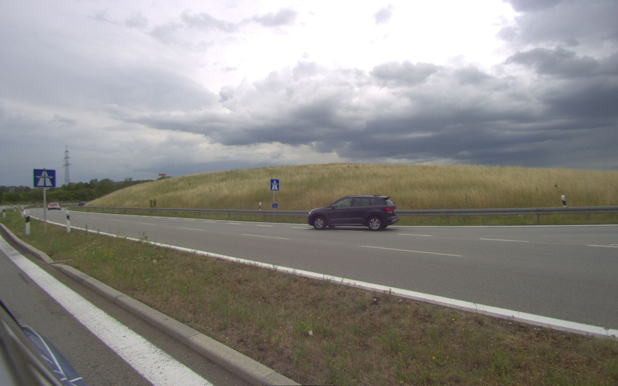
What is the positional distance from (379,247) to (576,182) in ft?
76.0

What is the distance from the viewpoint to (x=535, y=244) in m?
9.11

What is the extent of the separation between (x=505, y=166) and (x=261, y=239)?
37.3m

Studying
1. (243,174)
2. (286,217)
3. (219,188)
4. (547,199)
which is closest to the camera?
(547,199)

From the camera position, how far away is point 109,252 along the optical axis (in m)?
8.11

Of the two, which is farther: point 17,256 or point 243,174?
point 243,174

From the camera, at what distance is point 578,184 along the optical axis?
22.5 meters

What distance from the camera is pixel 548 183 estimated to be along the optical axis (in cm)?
2228

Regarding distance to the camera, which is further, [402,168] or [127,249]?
[402,168]

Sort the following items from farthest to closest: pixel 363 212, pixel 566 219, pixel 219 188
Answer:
pixel 219 188 > pixel 566 219 > pixel 363 212

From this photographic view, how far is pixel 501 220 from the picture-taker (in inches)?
635

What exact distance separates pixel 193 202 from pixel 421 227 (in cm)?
2888

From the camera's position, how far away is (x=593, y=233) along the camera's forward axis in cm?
1108

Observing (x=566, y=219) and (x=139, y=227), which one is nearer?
(x=566, y=219)

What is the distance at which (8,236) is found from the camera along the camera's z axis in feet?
44.4

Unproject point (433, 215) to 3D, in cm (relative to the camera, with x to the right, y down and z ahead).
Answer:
(666, 118, 1651)

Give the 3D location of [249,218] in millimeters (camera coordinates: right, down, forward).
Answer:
(-4605, 2153, 27016)

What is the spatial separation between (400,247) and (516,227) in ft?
26.4

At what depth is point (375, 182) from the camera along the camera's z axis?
30160 millimetres

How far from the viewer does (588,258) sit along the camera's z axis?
7.06 metres

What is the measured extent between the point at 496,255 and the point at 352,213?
7205 mm

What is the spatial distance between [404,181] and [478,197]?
9890 millimetres

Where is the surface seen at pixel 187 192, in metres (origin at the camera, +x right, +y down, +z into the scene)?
(-15.92, 0.11, 43.99)
